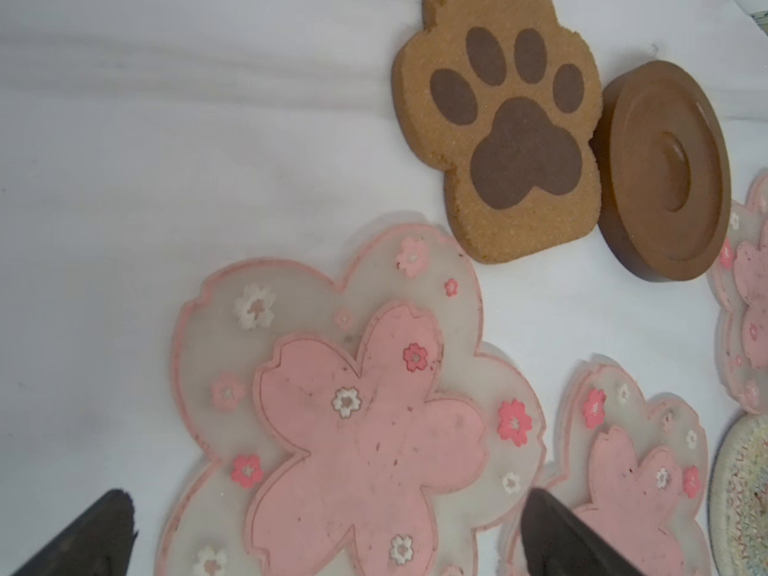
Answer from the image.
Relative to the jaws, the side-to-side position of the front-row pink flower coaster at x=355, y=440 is 1cm to the right.
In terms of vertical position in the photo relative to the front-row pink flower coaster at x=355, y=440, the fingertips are further down.
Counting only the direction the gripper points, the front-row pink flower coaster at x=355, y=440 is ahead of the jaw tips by 5cm.
